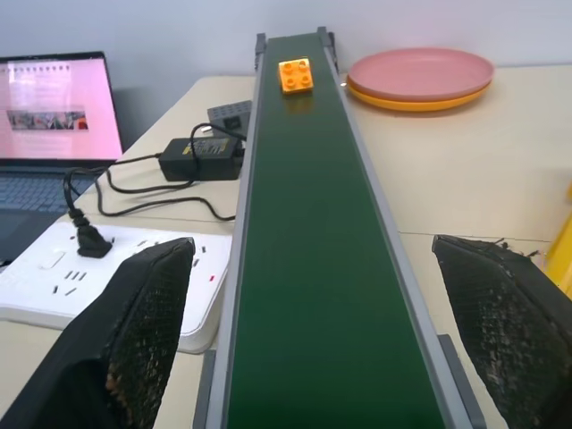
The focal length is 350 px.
If I push the power strip from its left side, will it move toward the centre or away from the centre of the photo? -> Toward the centre.
The arm must reach the power strip, starting from the block at pixel (295, 73); which direction across the image is that, right or left? -> Left.
Calling sorted(objects, key=lambda o: o.y) on pixel coordinates with y pointing down, which is last, the block at pixel (295, 73) or the power strip? -> The power strip.
